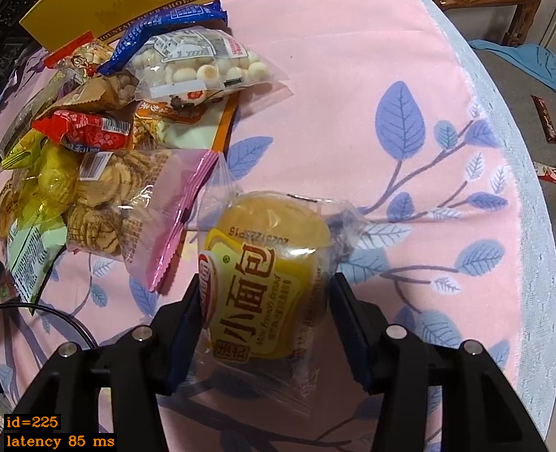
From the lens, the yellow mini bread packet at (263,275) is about 9 centimeters away.
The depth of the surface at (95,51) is 18 centimeters.
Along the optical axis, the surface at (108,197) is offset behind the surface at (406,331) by 6 centimeters.
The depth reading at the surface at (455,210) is 12 centimeters.
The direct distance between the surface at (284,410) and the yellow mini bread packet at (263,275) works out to 8 centimeters.
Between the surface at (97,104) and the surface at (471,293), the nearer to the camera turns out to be the surface at (471,293).
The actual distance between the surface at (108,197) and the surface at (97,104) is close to 6 centimeters.
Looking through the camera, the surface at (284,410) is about 12 centimeters away.
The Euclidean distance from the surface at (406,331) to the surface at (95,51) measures 32 centimeters.
